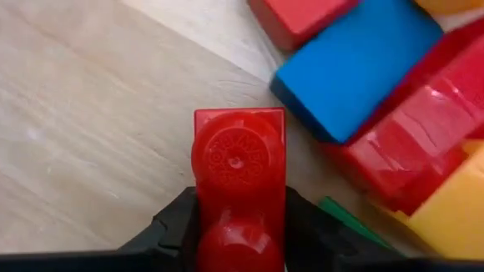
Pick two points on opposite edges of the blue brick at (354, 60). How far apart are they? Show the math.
Real size ~ 2.6 cm
Opposite edges: (322, 31), (390, 92)
Apparent size = sqrt((390 - 322)**2 + (92 - 31)**2) = 91 px
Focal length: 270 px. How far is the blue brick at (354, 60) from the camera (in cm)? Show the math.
Depth = focal length * real size / apparent size = 270 * 2.6 / 91 = 7.7 cm
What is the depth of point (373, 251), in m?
0.060
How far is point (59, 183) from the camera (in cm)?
10.8
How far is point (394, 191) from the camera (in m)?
0.063
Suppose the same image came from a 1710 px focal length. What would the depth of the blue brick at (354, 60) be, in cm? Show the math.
Depth = focal length * real size / apparent size = 1710 * 2.6 / 91 = 48.9 cm
